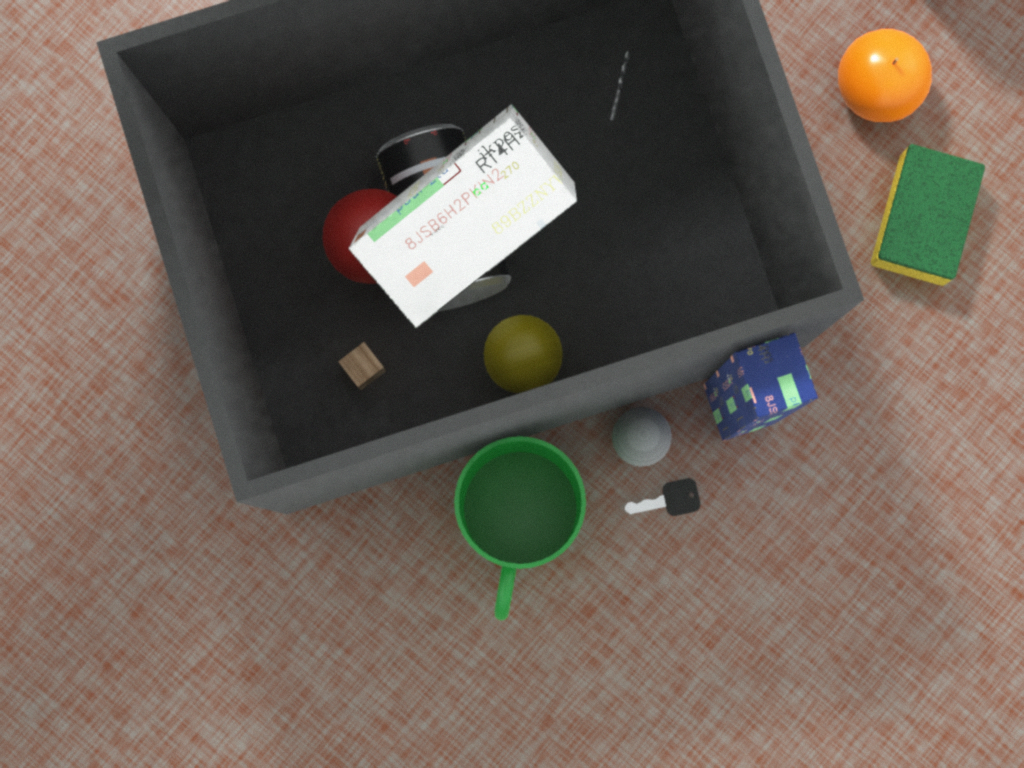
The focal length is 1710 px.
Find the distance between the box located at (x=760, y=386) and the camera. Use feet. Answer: About 3.5 ft.
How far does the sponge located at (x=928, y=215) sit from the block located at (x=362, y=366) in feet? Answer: Just about 1.4 ft.
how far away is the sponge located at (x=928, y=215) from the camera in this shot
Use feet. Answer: Its depth is about 4.1 ft.
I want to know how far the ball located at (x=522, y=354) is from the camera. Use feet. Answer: About 3.9 ft.
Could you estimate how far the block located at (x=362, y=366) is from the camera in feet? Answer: Estimated at 4.0 ft.
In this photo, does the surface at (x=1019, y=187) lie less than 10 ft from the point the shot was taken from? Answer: yep
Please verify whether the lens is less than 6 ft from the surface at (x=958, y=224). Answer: yep
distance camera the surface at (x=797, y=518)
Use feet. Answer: Its depth is about 4.1 ft.
